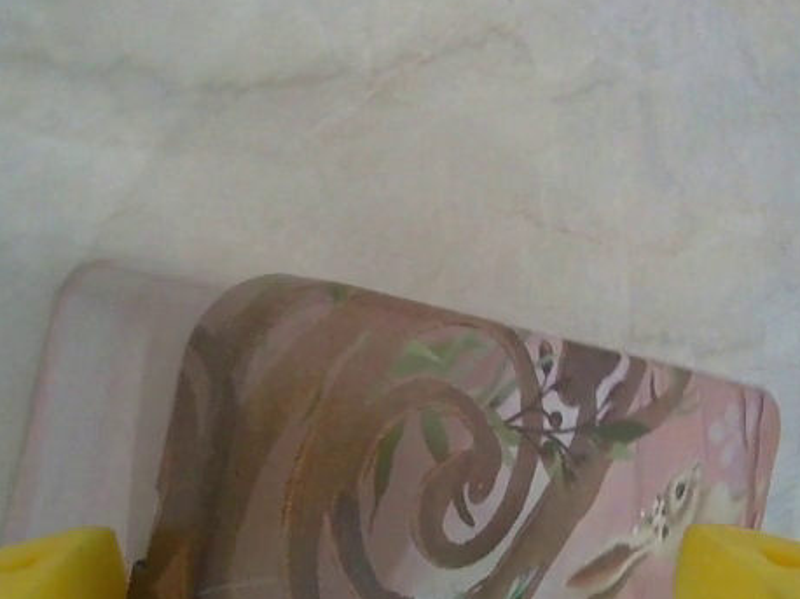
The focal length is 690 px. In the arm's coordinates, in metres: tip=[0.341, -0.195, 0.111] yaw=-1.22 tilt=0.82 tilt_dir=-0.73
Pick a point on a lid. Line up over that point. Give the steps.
Lid: pixel (439, 475)
Going straight down, the gripper lands at: (372, 548)
Offset right in the picture ≈ 0.014 m
Offset up in the picture ≈ 0.008 m
Picture right, in the arm's axes = (cos(yaw), sin(yaw)) = (cos(-1.22), sin(-1.22)) = (0.344, -0.939)
Picture up, in the arm's axes = (-sin(yaw), cos(yaw)) = (0.939, 0.344)
Move = offset right × picture right + offset up × picture up = 0.014 × (0.344, -0.939) + 0.008 × (0.939, 0.344) = (0.012, -0.010) m
Goal = tip + move = (0.341, -0.195) + (0.012, -0.010) = (0.353, -0.205) m
Length of the move = √(0.012² + (-0.010)²) = 0.016 m
Already lined up (within 0.02 m)? 0.016 < 0.02, so yes
